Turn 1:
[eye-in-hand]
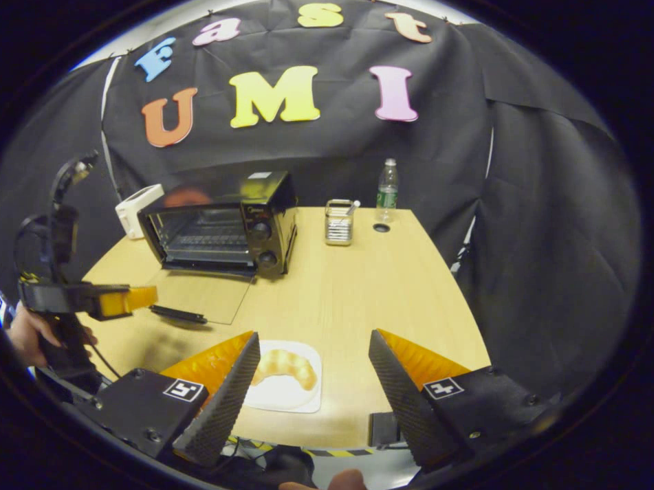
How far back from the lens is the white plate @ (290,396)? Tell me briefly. Roughly 9.5 in.
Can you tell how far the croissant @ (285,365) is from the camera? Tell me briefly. Roughly 10.9 in.
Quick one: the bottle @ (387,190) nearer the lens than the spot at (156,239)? no
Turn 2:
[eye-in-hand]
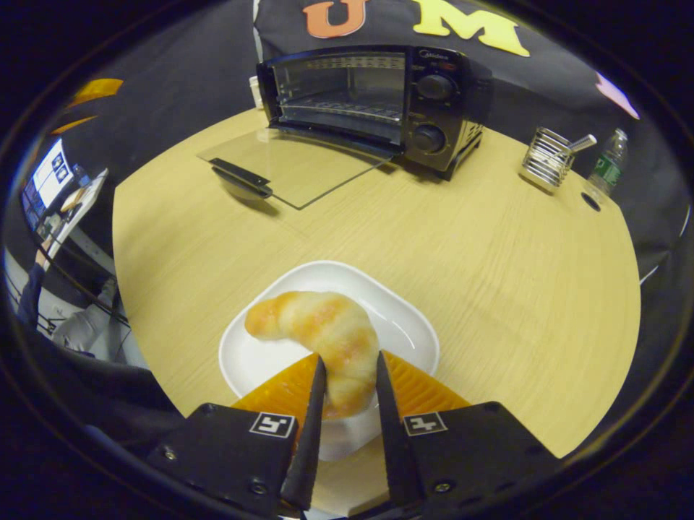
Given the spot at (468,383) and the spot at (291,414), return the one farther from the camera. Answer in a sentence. The spot at (468,383), it's more distant.
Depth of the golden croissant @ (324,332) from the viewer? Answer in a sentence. It's roughly 5.2 in from the lens.
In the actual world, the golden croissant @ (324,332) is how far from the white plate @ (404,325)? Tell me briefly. Just about 2.8 in.
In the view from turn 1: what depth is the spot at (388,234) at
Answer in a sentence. The spot at (388,234) sits about 25.6 in away.
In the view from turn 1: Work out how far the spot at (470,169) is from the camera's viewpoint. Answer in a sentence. Its depth is about 31.2 in.
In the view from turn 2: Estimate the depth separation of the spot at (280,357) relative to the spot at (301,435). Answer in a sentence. I'd say 3.8 in.
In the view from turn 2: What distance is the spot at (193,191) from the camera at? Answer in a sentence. That's 12.0 in.
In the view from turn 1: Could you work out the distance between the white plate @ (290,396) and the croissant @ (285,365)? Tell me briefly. Somewhere around 2.3 in.
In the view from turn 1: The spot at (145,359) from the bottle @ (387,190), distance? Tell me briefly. Around 32.0 in.
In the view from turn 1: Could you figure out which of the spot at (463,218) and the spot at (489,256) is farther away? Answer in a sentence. That's the spot at (463,218).
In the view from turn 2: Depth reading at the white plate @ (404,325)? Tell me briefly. 6.8 in from the camera.
